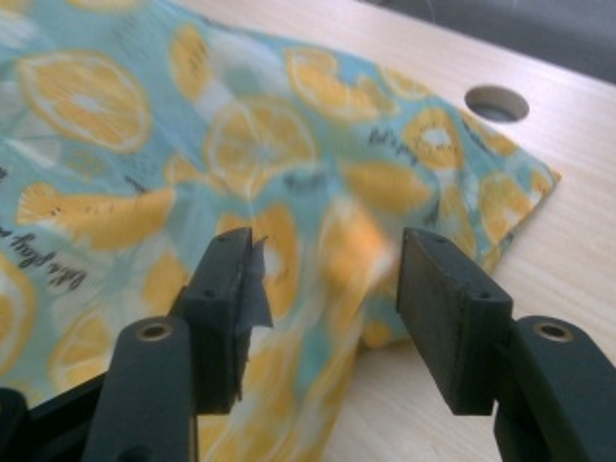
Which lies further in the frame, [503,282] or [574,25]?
[574,25]

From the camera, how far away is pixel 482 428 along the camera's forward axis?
0.200 m

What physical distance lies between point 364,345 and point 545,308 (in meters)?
0.105

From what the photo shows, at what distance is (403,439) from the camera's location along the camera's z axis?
0.196 meters

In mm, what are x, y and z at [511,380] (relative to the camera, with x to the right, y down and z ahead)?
(32, 24, 68)

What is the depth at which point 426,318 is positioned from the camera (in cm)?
8.7

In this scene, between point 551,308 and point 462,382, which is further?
point 551,308

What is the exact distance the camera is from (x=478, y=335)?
0.235 ft

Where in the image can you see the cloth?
(120, 145)

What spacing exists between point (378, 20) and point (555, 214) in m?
0.262

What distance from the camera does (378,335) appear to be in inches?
8.32

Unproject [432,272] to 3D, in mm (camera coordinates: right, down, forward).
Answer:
(25, 8, 85)

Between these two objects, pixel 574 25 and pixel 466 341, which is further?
pixel 574 25

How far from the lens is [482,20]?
69.17 inches

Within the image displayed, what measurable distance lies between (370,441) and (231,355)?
0.153 meters

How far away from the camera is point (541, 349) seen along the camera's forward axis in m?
0.064

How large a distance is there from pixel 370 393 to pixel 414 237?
0.136 metres

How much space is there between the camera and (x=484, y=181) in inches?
10.11
